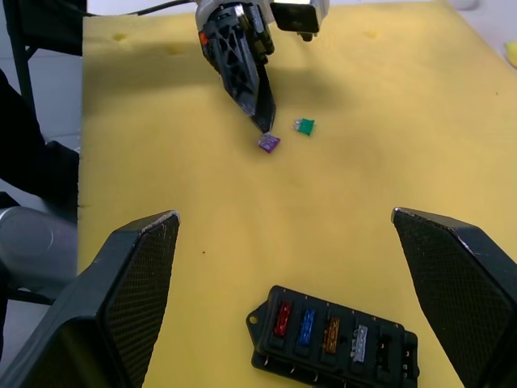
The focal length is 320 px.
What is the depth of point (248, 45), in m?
0.269
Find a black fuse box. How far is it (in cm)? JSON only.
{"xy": [333, 338], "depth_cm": 17.9}
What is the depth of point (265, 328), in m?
0.185
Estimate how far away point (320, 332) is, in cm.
18.1
